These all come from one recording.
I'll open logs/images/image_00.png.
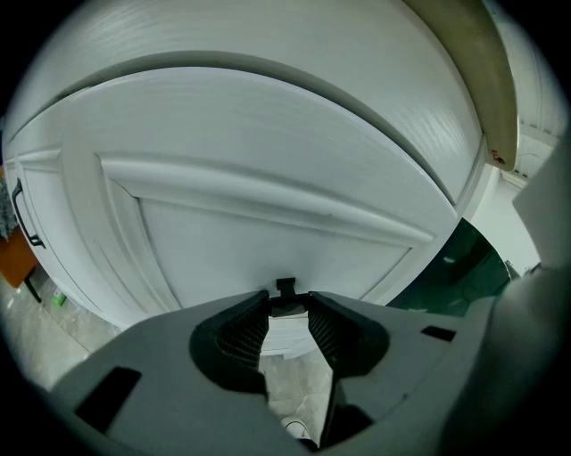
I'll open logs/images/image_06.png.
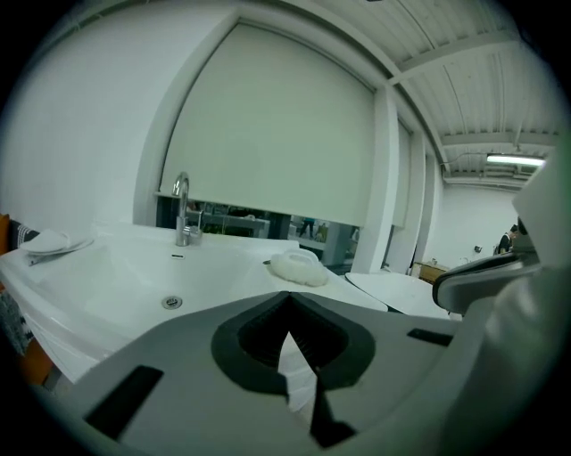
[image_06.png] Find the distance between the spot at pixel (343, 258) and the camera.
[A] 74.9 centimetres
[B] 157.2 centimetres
[B]
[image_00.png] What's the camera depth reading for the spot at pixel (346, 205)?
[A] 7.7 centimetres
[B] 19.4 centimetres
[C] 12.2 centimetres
[A]
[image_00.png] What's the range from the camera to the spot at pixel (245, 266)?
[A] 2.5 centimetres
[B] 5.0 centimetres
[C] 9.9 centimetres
[C]
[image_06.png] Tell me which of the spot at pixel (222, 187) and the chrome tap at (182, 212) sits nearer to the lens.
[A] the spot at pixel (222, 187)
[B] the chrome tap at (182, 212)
[B]
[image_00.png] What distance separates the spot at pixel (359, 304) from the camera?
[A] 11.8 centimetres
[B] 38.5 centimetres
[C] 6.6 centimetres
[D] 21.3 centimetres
[C]
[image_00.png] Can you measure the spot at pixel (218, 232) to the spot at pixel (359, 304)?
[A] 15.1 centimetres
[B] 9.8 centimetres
[B]
